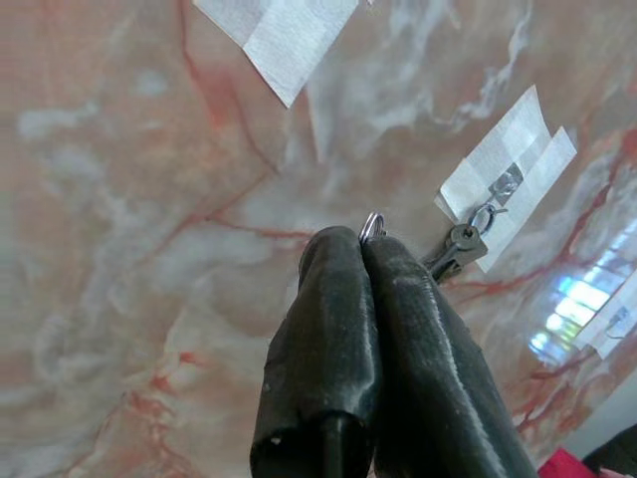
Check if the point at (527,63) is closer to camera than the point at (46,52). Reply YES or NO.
NO.
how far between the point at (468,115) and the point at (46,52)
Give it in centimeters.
Around 22.1 centimetres.
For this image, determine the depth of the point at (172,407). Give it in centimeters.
The depth is 25.4 centimetres.
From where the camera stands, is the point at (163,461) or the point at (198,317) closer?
The point at (198,317) is nearer the lens.
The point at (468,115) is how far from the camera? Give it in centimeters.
25.0 centimetres.
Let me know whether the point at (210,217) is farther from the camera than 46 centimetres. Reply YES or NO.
NO.
